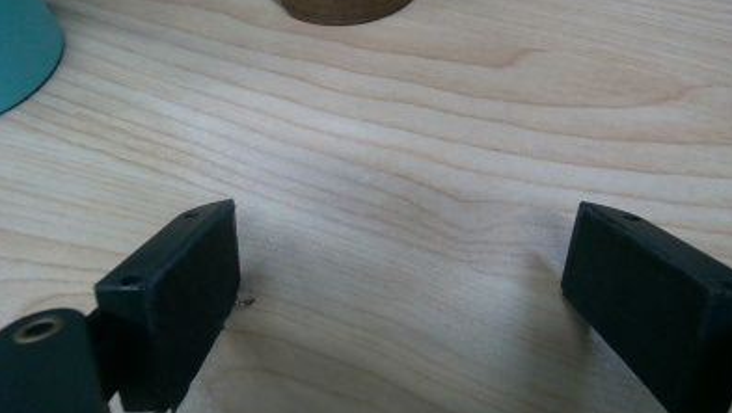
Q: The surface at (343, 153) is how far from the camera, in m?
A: About 0.120 m
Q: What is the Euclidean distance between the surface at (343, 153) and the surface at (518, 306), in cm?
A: About 6.3 cm
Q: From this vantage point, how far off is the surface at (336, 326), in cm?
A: About 9.7 cm
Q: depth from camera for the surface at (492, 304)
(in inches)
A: About 3.9 in
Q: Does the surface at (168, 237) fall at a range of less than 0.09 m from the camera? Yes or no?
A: Yes
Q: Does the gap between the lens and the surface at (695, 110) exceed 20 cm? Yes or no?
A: No
